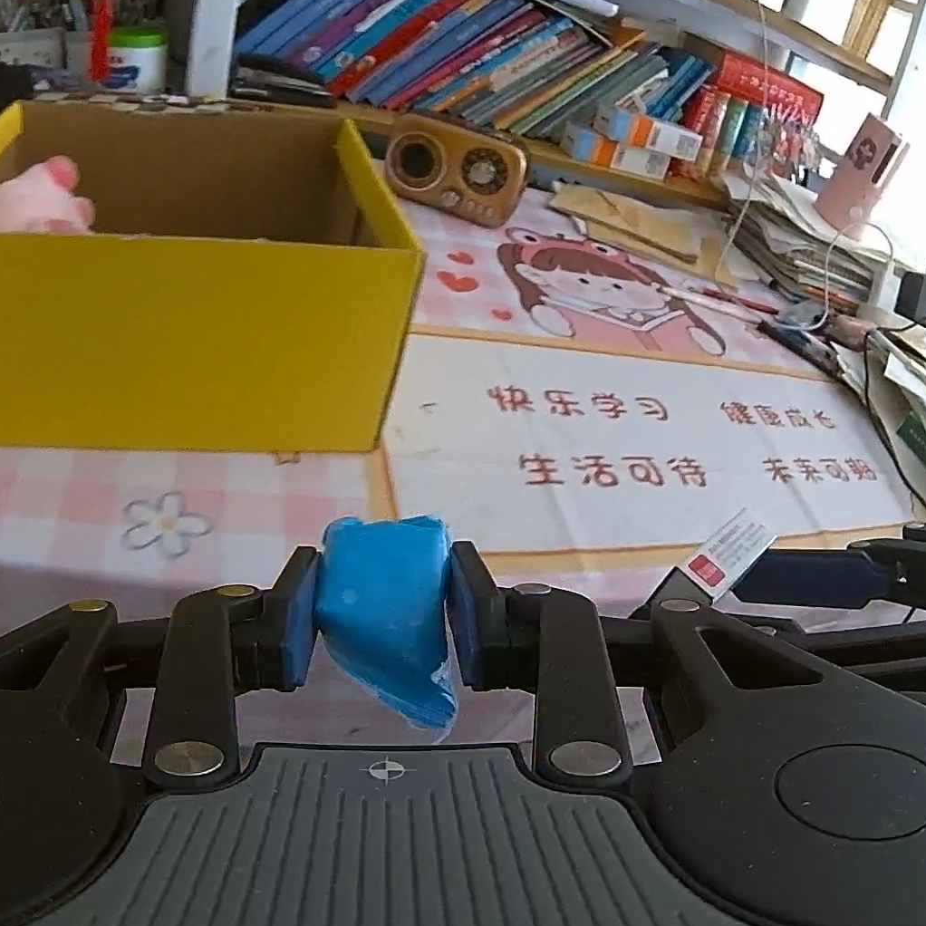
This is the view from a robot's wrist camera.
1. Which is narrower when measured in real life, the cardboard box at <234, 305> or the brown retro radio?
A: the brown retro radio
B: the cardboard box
A
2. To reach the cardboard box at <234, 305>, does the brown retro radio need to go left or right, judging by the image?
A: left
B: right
A
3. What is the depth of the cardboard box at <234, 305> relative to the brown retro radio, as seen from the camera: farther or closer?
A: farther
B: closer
B
